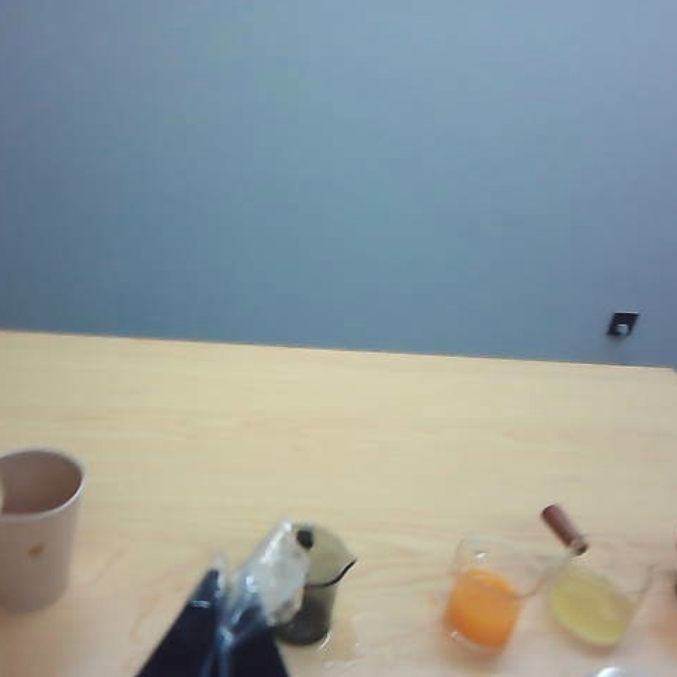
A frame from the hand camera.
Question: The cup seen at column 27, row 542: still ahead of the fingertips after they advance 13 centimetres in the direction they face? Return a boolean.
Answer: true

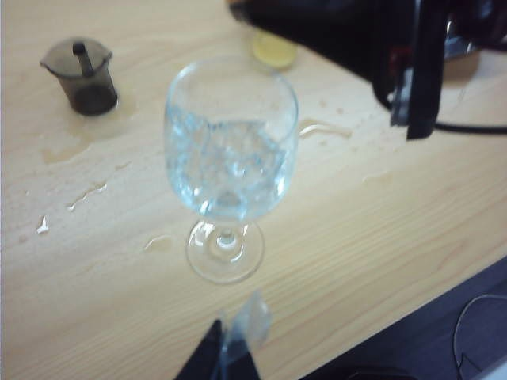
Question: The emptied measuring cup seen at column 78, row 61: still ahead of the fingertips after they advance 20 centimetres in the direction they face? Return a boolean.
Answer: true

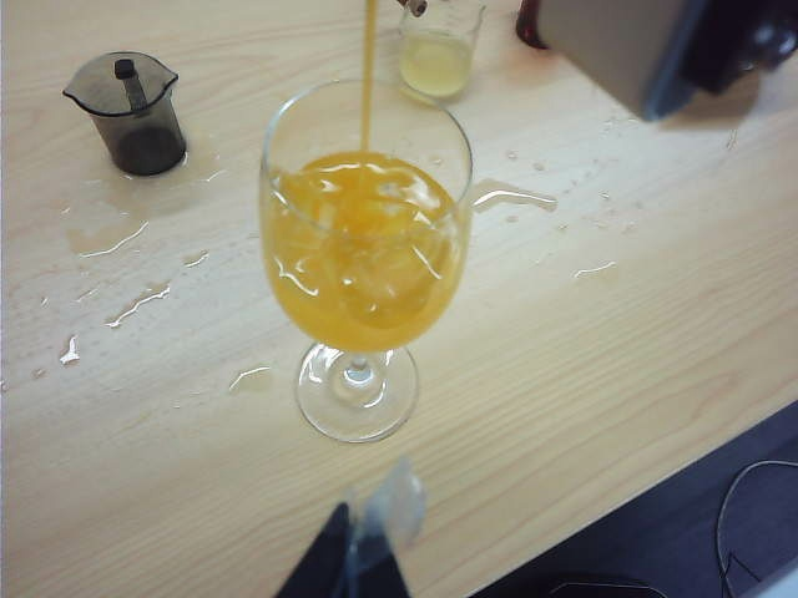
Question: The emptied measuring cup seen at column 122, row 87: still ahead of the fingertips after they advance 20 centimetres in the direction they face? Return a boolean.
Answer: true

